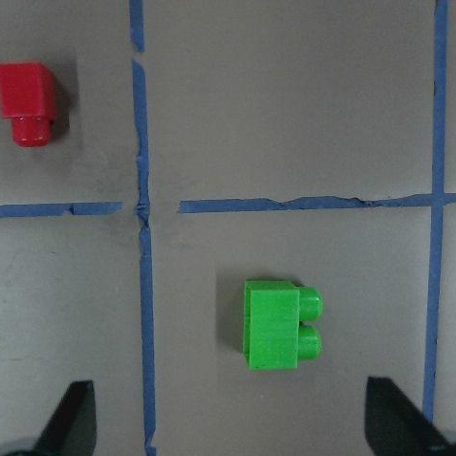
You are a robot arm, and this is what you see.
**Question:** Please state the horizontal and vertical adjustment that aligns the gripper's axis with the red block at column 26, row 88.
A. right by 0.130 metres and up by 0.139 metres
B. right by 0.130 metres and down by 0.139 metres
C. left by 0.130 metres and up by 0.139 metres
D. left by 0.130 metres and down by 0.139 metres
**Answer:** C

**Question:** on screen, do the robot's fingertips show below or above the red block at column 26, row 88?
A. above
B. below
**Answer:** B

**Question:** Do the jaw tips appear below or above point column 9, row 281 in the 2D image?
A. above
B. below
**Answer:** B

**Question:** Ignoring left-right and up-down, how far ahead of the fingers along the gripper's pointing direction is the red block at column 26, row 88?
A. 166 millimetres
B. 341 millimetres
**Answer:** A

